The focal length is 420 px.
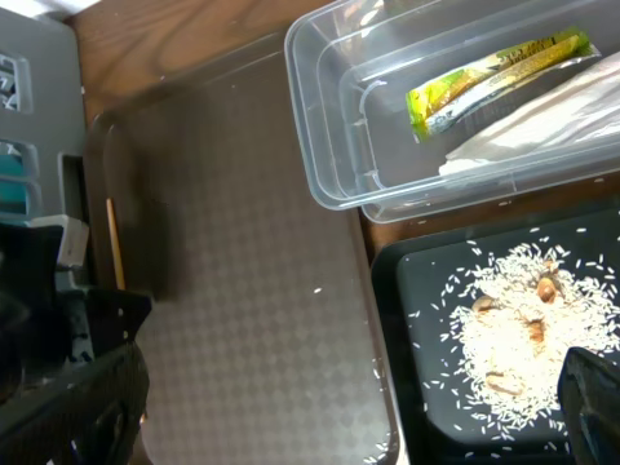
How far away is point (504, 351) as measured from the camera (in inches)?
11.88

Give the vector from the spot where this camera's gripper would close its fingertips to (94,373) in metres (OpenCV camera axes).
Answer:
(-0.048, -0.008, -0.013)

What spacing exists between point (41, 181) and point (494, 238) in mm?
441

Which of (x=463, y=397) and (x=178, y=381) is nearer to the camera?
(x=463, y=397)

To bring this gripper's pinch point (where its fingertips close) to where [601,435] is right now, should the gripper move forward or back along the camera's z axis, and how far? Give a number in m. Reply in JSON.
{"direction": "back", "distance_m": 0.018}

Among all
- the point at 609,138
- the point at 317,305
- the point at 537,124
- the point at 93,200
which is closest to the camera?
the point at 609,138

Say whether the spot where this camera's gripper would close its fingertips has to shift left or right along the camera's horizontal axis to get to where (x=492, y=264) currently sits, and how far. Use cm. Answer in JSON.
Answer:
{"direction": "right", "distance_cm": 13.2}

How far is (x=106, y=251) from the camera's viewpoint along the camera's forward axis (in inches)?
18.66

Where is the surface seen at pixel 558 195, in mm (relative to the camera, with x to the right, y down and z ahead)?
(183, -27, 292)

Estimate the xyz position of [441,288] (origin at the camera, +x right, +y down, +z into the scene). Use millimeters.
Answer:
(105, 45, 326)

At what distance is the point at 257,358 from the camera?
39.6cm

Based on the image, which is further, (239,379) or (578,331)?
(239,379)

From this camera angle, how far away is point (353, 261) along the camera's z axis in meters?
0.356

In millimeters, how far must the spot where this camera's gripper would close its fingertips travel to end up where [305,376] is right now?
295

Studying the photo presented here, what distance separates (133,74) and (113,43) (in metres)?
0.052

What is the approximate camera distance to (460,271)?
0.320 metres

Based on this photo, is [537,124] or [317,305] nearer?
[537,124]

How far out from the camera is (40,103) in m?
0.465

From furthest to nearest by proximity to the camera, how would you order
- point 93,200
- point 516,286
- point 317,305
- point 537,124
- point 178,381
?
1. point 93,200
2. point 178,381
3. point 317,305
4. point 516,286
5. point 537,124

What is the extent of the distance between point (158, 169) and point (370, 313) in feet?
0.882

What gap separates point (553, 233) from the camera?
292 millimetres

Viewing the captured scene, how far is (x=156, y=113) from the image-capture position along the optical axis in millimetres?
457

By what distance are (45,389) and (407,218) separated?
0.975ft

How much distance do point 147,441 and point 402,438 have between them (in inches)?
10.97

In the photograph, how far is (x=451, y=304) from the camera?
1.057ft

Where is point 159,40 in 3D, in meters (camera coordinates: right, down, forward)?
(-0.160, -0.206, 0.463)

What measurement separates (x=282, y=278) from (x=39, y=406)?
31.8 centimetres
